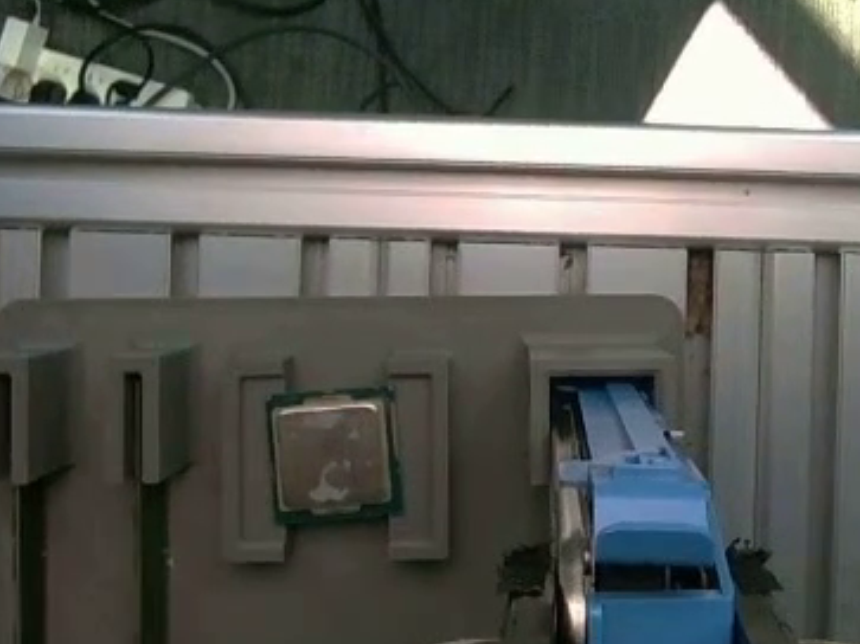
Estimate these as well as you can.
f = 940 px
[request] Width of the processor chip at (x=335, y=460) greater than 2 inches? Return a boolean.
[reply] False
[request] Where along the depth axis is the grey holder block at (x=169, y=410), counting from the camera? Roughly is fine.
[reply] The grey holder block at (x=169, y=410) is at a depth of 10 inches.
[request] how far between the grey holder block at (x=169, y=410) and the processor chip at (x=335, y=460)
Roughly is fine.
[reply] A string stretched from the grey holder block at (x=169, y=410) to the processor chip at (x=335, y=460) would measure 2 inches.
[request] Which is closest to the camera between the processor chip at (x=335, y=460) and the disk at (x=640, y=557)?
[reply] Looking at the processor chip at (x=335, y=460) and the disk at (x=640, y=557), what sits nearer the lens is the disk.
